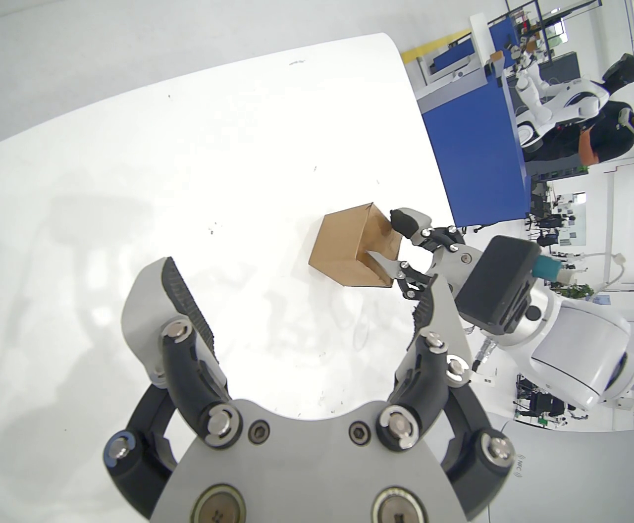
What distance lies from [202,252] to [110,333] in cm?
9.9

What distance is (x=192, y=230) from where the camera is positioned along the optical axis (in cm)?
22.5

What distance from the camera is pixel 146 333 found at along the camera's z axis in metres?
0.08

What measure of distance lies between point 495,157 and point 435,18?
3.21 meters

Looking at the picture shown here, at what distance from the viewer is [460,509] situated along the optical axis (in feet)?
0.14

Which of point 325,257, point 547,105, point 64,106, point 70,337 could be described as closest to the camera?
point 70,337

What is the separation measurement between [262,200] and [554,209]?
7301mm

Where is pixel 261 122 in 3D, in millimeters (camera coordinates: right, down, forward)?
(-56, -174, 278)

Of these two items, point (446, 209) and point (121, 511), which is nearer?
point (121, 511)

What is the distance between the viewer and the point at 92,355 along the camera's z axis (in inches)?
6.82

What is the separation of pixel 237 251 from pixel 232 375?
0.430 feet

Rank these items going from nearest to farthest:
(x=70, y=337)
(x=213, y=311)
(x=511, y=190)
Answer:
1. (x=70, y=337)
2. (x=213, y=311)
3. (x=511, y=190)

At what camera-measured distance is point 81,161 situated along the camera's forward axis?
0.558ft

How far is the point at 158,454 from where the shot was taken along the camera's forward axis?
0.218 ft

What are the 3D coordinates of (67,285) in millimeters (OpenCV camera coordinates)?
(-178, 12, 164)

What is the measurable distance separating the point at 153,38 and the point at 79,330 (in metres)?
1.14

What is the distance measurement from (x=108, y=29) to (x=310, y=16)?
1148 mm

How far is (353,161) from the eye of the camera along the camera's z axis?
0.39 metres

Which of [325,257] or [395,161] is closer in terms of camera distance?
[325,257]

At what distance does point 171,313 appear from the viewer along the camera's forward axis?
0.08 meters

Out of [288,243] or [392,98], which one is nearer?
[288,243]

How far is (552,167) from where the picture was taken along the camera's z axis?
417.0 centimetres

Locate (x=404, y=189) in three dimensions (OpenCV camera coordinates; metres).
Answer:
(0.207, -0.168, 0.504)
